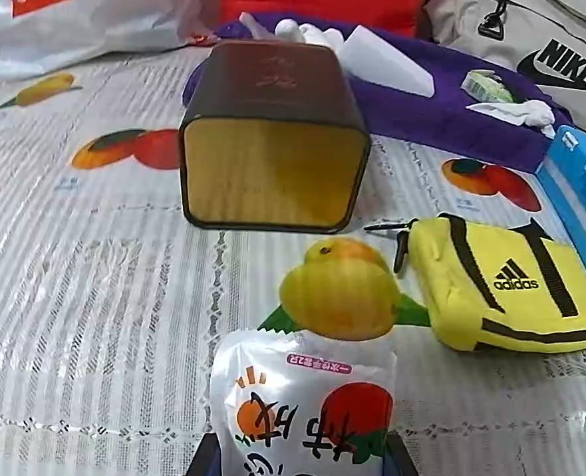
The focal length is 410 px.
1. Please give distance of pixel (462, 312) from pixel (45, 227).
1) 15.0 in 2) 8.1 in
2
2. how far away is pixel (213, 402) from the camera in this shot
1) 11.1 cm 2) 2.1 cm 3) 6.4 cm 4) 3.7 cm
1
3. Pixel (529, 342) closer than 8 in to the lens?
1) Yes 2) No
1
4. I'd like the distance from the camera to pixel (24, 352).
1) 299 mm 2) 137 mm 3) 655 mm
2
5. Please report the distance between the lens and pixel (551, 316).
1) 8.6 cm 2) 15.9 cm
2
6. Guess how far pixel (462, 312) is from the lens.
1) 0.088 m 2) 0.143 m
2
